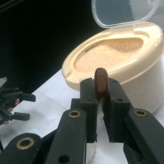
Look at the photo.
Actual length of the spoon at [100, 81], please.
0.019 m.
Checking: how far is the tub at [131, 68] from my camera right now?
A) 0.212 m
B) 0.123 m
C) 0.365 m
A)
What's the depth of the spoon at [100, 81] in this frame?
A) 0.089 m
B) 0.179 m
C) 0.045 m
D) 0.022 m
A)
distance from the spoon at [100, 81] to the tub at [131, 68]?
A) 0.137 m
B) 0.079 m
A)
